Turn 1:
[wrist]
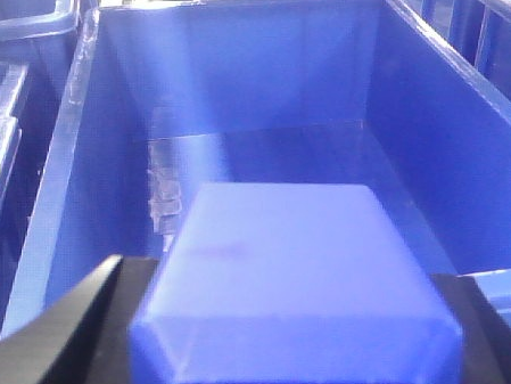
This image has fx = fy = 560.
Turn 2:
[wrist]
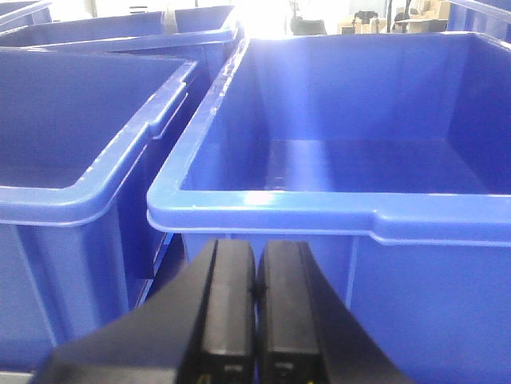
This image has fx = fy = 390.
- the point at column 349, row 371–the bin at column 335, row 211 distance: 13.6 cm
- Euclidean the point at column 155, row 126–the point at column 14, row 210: 13.2 cm
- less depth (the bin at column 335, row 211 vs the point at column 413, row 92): The bin at column 335, row 211
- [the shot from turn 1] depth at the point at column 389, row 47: 64.1 cm
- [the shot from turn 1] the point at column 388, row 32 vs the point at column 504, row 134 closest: The point at column 504, row 134
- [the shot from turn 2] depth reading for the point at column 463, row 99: 58.3 cm
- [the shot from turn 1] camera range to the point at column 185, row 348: 7.0 cm
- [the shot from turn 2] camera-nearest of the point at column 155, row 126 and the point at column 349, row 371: The point at column 349, row 371
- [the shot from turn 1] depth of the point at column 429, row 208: 56.3 cm
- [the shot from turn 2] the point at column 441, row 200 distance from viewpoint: 19.9 cm
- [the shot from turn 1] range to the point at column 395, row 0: 63.8 cm
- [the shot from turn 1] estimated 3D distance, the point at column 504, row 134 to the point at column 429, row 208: 15.3 cm
